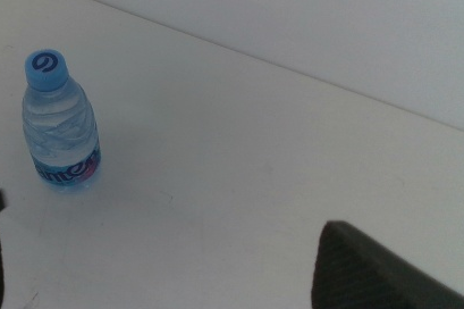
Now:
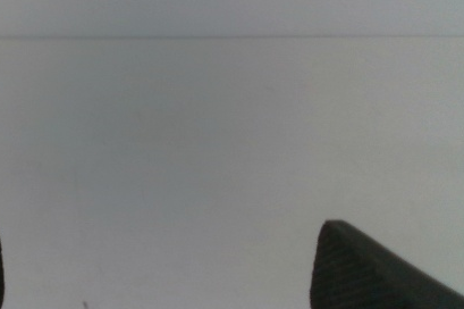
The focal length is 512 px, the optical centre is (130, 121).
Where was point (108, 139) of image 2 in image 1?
[231, 189]
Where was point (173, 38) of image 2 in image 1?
[312, 77]
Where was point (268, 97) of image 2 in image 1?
[393, 186]
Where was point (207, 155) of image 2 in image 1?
hidden
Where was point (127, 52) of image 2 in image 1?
[264, 85]
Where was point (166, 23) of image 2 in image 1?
[311, 62]
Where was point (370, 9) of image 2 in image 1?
out of view
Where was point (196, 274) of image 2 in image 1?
out of view
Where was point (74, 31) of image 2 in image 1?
[214, 36]
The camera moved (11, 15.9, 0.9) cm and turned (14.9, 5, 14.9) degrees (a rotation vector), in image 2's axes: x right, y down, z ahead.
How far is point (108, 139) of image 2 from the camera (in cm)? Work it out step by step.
Same point in image 1: (231, 189)
Lens distortion: small
Corrected for the turn = (231, 189) rotated by (-14.9, -5, -14.9) degrees = (223, 304)
Shift in y = 304 - 139 = 165 px
Pixels from centre = 304 - 121 = 183 px
Depth = (focal length · move down - pixels from centre · move ahead) / shift = (512 · 15.9 - 183 · 0.9) / 165 = (8140.8 - 164.7) / 165 = 7976.1 / 165 = 48.3 cm
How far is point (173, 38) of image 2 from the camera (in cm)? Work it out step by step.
Same point in image 1: (312, 77)
Lens distortion: small
Corrected for the turn = (312, 77) rotated by (-14.9, -5, -14.9) degrees = (264, 170)
Shift in y = 170 - 38 = 132 px
Pixels from centre = 170 - 121 = 49 px
Depth = (focal length · move down - pixels from centre · move ahead) / shift = (512 · 15.9 - 49 · 0.9) / 132 = (8140.8 - 44.1) / 132 = 8096.7 / 132 = 61.3 cm
